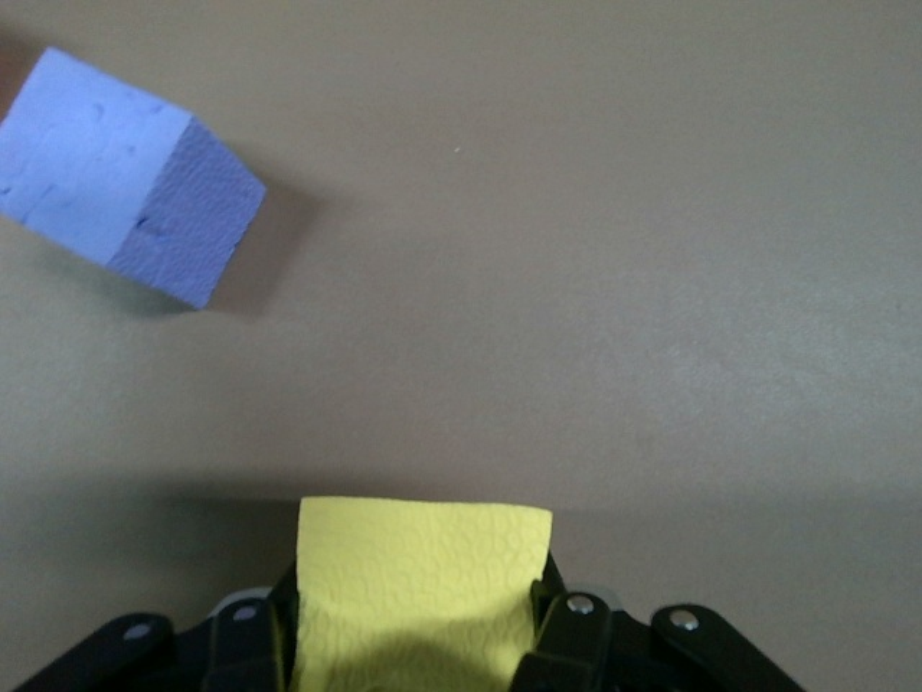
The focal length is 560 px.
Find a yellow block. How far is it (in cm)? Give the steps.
Location: (414, 587)
Edge pixels: (300, 593), (528, 603)
Size in pixels = √((528 − 300)² + (603 − 593)²) = 228 px
Real size ≈ 5.1 cm
Depth = focal length × real size ÷ size in pixels = 560 × 5.1 ÷ 228 = 12.5 cm
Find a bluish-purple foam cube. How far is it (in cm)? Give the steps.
Location: (113, 172)
Edge pixels: (83, 257), (162, 99)
Size in pixels = √((162 − 83)² + (257 − 99)²) = 177 px
Real size ≈ 5.8 cm
Depth = focal length × real size ÷ size in pixels = 560 × 5.8 ÷ 177 = 18.4 cm
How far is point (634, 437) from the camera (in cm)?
21.7
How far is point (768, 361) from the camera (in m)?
0.218
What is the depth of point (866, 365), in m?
0.215
